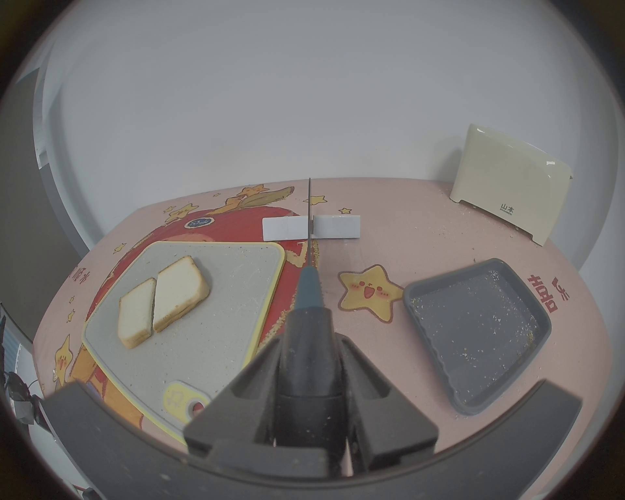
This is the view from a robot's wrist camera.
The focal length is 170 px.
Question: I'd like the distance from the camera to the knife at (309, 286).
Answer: approx. 3.1 in

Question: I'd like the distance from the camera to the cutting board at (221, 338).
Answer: approx. 4.4 in

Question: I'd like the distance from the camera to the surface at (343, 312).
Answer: approx. 5.1 in

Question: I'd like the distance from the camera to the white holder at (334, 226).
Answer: approx. 7.6 in

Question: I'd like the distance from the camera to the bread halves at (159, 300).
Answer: approx. 5.0 in

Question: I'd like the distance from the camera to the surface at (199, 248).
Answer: approx. 8.1 in

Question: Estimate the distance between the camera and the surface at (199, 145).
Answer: approx. 13.2 in

